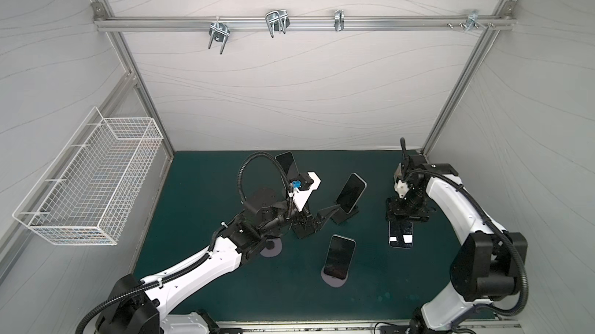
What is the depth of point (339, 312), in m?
0.800
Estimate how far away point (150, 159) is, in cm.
75.4
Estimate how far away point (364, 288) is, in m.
0.848
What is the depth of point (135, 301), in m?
0.470
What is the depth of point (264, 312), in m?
0.813
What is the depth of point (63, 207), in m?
0.630
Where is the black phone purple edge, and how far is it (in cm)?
(353, 185), 94.0 cm
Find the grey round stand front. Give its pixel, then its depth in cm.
(334, 281), 86.1 cm
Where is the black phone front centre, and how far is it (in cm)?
(340, 257), 79.3 cm
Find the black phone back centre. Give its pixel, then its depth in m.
(285, 162), 1.020 m
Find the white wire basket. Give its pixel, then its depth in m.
(86, 194), 0.693 m
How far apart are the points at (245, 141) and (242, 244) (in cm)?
72.2
